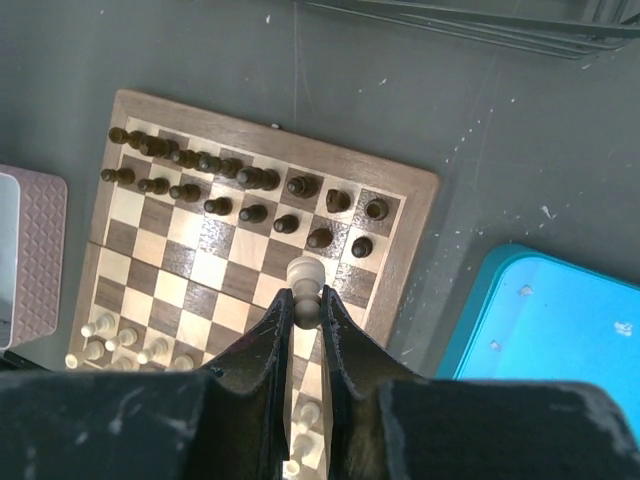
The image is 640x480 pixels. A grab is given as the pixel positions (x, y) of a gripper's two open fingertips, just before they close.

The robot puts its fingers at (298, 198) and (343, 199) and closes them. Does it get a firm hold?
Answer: No

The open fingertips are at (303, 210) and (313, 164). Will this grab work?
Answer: Yes

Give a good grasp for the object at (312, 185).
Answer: [[293, 215], [319, 157]]

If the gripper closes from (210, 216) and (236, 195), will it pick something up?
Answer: Yes

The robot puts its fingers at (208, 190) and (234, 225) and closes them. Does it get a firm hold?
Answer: Yes

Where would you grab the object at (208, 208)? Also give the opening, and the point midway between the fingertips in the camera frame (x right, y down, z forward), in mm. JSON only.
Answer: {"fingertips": [[210, 218], [236, 193]], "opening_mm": 32, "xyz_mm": [-79, -30, 321]}

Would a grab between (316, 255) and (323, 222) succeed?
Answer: Yes

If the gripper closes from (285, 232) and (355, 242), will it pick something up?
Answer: No

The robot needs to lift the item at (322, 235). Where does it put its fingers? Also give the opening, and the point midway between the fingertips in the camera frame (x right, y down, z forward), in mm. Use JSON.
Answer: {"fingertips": [[316, 254], [320, 221]], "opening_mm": 27, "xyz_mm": [-1, -4, 307]}

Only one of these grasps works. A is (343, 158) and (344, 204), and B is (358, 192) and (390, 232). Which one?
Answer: B

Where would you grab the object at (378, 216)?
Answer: [[372, 185], [383, 234]]

